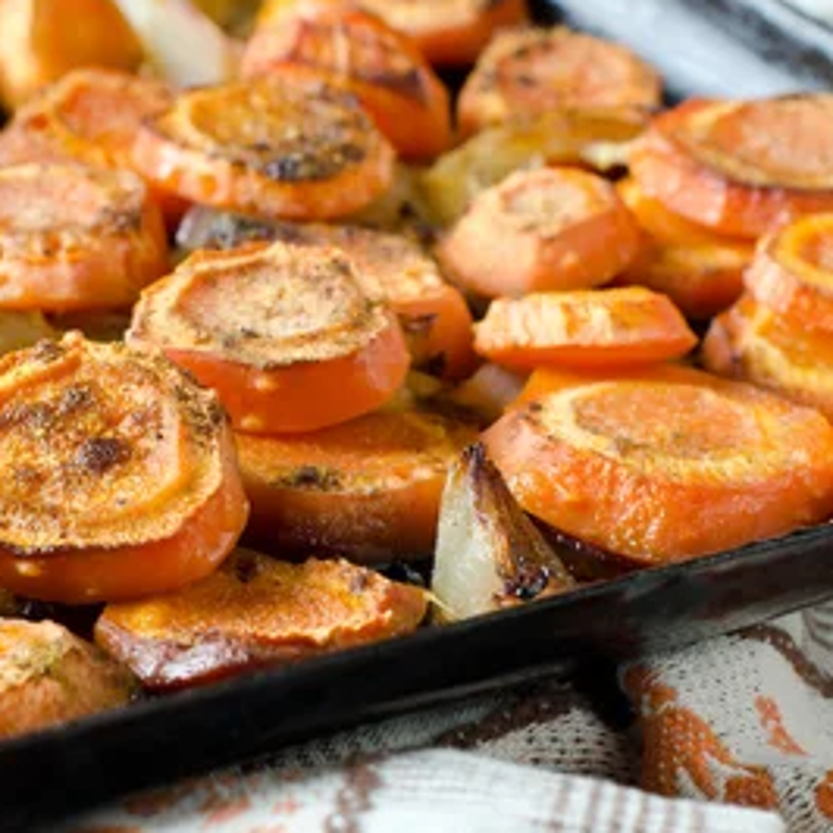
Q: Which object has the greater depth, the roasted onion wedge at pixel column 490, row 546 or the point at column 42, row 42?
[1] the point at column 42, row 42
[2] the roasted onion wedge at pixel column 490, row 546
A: 1
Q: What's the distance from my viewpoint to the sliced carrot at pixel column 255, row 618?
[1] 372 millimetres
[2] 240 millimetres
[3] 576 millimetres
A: 1
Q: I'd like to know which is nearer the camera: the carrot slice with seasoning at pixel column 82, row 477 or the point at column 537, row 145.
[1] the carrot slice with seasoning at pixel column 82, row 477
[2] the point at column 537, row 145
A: 1
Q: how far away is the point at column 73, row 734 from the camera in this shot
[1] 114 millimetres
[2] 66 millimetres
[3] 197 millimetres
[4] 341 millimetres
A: 4
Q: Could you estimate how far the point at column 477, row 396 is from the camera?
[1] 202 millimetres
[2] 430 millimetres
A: 2
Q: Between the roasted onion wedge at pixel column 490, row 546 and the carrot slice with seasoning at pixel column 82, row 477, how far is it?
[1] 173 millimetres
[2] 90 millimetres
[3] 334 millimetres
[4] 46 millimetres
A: 4
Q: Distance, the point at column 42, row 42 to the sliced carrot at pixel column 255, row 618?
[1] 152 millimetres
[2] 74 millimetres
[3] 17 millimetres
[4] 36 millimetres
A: 1
